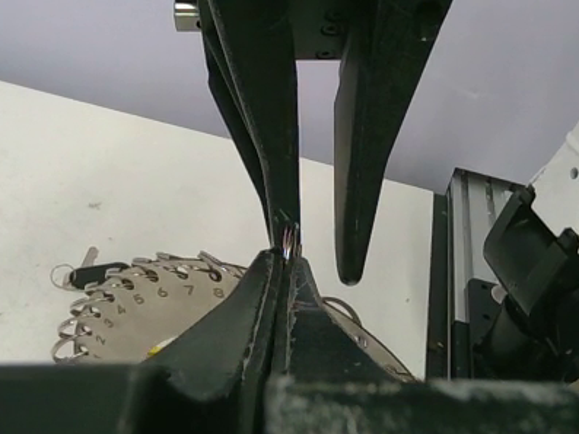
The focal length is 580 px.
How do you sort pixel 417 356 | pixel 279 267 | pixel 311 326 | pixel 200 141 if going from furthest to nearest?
pixel 200 141, pixel 417 356, pixel 279 267, pixel 311 326

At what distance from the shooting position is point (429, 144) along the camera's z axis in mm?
676

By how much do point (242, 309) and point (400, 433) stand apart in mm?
74

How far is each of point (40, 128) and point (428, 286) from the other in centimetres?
44.3

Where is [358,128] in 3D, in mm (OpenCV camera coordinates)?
(18, -23, 147)

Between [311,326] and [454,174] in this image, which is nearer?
[311,326]

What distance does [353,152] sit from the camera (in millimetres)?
151

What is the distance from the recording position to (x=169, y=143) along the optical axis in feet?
2.118

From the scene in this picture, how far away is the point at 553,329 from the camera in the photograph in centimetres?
36.2

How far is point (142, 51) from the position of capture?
2.276 ft

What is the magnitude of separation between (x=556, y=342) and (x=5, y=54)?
720 mm

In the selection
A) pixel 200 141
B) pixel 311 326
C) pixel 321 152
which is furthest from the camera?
pixel 321 152

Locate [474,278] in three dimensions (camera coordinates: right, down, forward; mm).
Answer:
(170, 57, 521)

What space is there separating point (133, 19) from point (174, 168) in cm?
20.4

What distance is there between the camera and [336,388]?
3.4cm

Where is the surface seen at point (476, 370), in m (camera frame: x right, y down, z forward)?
(0.141, 0.116, 0.431)

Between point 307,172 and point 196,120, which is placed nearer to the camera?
point 307,172

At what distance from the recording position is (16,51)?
0.734 meters

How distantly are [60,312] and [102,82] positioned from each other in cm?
39.2

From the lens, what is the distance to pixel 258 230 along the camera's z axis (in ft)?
1.780

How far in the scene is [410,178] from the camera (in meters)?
0.707

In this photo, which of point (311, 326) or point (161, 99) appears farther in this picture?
point (161, 99)

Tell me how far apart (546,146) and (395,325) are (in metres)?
0.319
